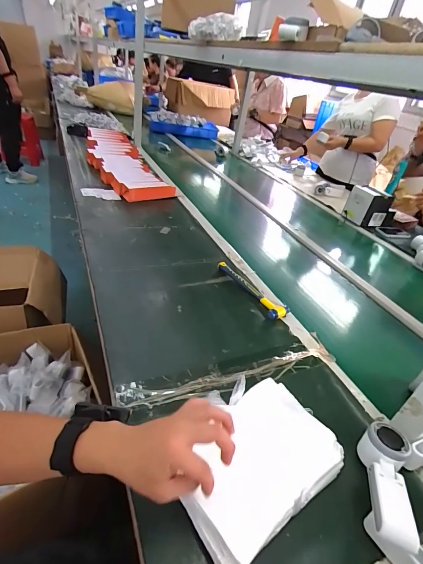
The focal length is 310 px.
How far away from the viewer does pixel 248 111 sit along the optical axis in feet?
8.085

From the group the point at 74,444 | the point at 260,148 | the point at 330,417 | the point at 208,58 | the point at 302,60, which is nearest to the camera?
the point at 74,444

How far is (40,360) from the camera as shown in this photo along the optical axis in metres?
0.986

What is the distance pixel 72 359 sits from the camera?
3.498ft

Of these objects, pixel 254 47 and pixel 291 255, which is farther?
pixel 291 255

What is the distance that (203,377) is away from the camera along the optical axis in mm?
568

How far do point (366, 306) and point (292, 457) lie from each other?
2340 mm

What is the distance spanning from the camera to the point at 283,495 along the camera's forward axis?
1.291 ft

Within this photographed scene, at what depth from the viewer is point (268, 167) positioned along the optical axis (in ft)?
6.412

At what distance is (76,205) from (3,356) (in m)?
0.541

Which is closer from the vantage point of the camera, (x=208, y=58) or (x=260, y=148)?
(x=208, y=58)

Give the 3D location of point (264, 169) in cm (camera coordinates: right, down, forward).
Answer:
(33.0, -69.4, 191.3)

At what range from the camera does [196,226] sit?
3.537 ft

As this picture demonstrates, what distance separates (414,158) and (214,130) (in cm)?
142.6

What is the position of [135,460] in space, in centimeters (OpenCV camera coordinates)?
(-8.0, 18.8, 32.6)

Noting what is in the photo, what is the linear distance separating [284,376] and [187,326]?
8.94 inches

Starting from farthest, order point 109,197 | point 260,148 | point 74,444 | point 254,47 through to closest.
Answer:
point 260,148
point 109,197
point 254,47
point 74,444

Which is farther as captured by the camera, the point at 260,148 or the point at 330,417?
the point at 260,148

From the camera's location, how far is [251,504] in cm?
37.9

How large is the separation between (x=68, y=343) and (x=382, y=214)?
1353 mm

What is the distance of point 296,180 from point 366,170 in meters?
0.417

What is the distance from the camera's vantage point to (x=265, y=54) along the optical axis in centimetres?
73.5

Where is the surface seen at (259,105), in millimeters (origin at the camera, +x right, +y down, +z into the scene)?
(369, -1350, 2378)
